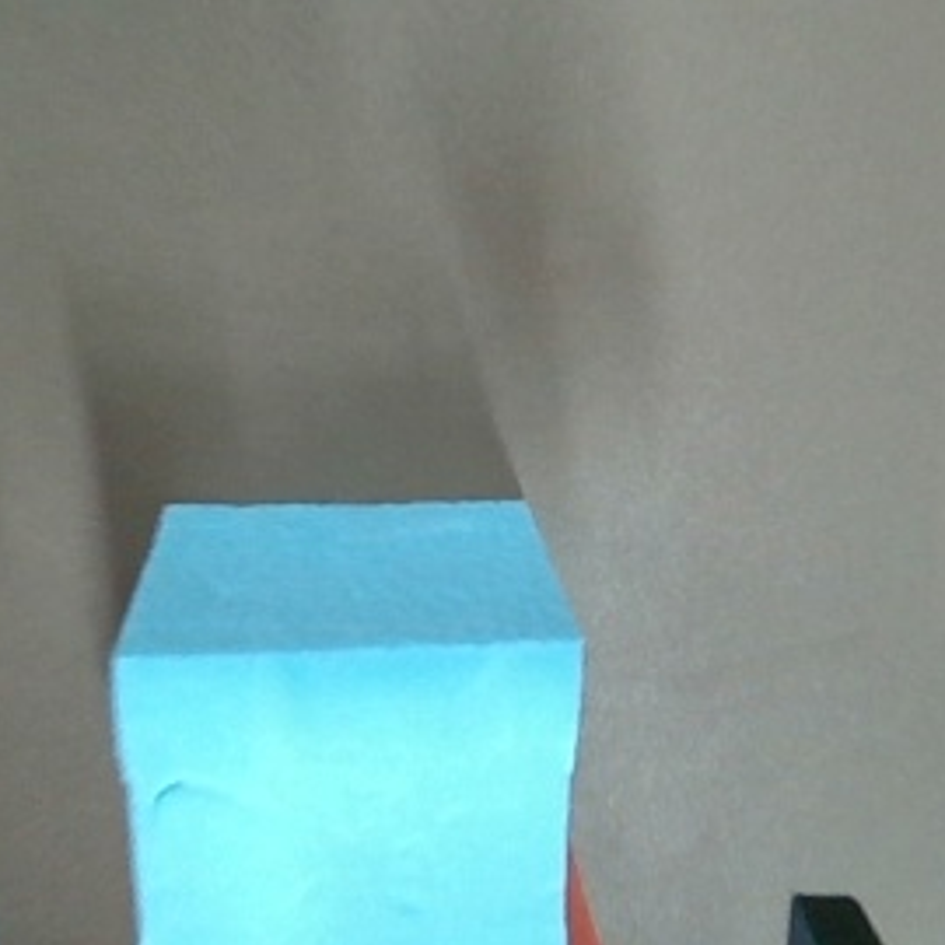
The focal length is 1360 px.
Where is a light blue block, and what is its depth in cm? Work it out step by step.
Position in the image: (348, 680)
Edge pixels: (127, 790), (571, 762)
Apparent span = √((571 - 127)² + (790 - 762)²) = 445 px
Actual span ≈ 4.7 cm
Distance from the camera = focal length × actual span / apparent span = 1360 × 4.7 / 445 = 14.4 cm
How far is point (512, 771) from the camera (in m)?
0.145
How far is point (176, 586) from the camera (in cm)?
15.9
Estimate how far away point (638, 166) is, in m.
0.214
